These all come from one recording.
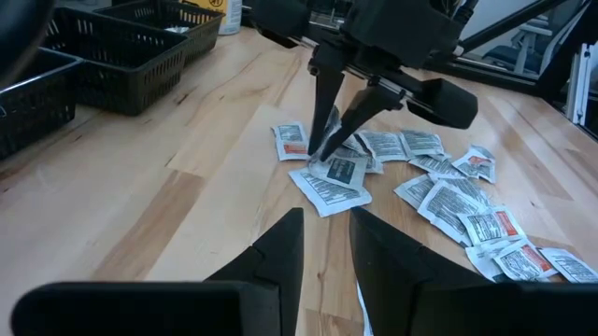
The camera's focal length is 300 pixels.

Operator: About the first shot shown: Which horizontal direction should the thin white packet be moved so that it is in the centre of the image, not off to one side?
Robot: left
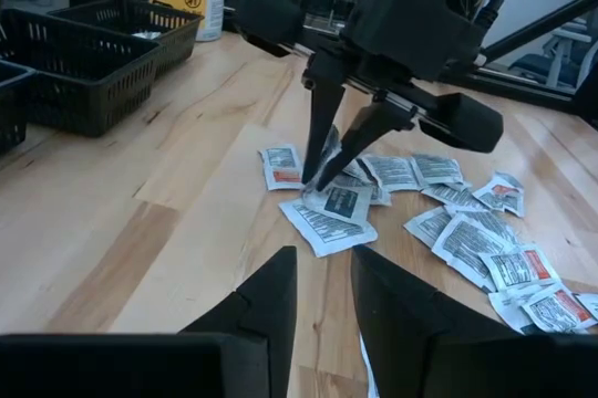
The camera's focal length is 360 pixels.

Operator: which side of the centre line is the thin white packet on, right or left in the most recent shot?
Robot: right
